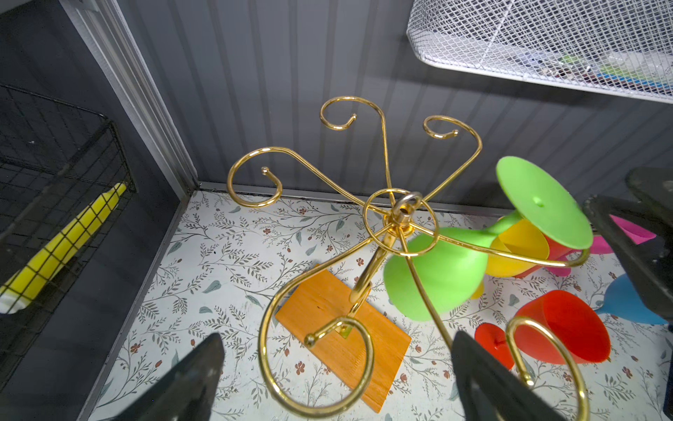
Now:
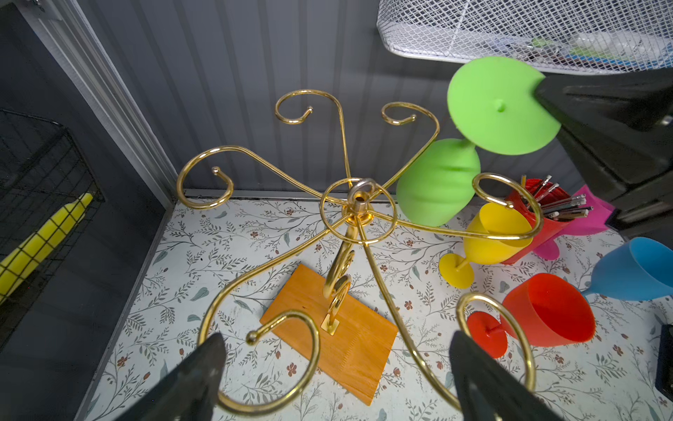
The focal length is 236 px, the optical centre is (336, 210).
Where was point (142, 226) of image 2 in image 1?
[158, 216]
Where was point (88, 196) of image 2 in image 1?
[123, 186]
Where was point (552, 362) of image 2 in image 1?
[560, 379]
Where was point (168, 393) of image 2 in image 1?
on the gripper
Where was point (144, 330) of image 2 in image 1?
[157, 318]
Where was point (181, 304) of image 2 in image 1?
[193, 295]
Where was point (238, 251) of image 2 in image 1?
[251, 246]
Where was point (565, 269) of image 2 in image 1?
[576, 286]
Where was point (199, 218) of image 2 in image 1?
[214, 212]
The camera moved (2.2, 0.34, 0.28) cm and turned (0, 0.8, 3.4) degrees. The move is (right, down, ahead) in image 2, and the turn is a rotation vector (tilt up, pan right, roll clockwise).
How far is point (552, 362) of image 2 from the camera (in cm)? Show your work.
In image 1: (560, 379)
Lens distortion: small, but non-square pixels can throw off triangulation
Depth by eye ≈ 42.5 cm
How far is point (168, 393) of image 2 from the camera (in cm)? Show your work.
In image 1: it moves with the camera, so can't triangulate
Depth by eye ≈ 6.5 cm
